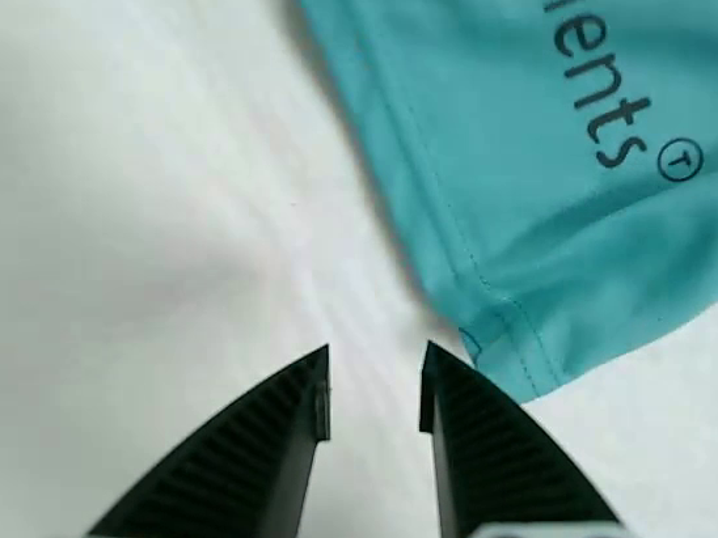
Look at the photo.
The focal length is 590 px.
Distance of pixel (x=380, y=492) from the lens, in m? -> It's about 0.227 m away.
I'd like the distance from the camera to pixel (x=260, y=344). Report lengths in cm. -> About 21.8 cm from the camera.
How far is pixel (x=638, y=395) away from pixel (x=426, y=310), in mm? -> Close to 78 mm.
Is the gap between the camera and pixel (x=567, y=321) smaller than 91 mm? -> no
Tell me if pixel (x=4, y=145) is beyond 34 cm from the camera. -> no
